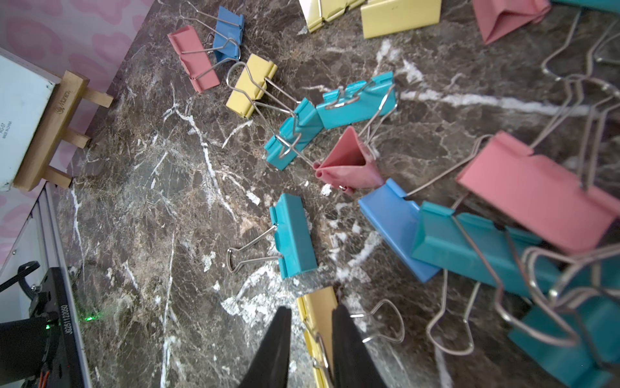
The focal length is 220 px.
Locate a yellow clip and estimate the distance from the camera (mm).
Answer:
(316, 296), 128 mm

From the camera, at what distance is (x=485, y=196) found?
0.096m

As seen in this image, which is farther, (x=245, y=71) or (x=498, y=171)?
(x=245, y=71)

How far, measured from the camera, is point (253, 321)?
0.538 ft

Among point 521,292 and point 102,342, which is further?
point 102,342

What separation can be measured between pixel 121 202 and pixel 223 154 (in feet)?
0.613

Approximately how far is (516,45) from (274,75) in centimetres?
17.4

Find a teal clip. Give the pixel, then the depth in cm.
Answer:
(295, 235), 14.3 cm

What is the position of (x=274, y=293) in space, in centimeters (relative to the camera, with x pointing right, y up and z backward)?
(-2.4, -6.8, -16.1)

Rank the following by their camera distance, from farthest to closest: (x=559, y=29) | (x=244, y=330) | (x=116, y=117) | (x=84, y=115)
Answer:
(x=84, y=115) > (x=116, y=117) > (x=244, y=330) > (x=559, y=29)

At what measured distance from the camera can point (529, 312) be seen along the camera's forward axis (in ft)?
0.317

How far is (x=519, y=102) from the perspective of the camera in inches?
4.61

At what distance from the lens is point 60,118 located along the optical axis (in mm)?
325

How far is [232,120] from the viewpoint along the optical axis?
221 mm

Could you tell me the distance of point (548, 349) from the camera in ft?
0.271

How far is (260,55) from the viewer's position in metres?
0.223

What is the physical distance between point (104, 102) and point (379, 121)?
0.452m

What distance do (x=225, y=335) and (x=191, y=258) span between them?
7.4cm

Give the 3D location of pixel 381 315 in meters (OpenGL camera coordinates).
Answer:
(0.043, -0.066, -0.126)

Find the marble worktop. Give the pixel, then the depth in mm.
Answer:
(150, 208), 256 mm
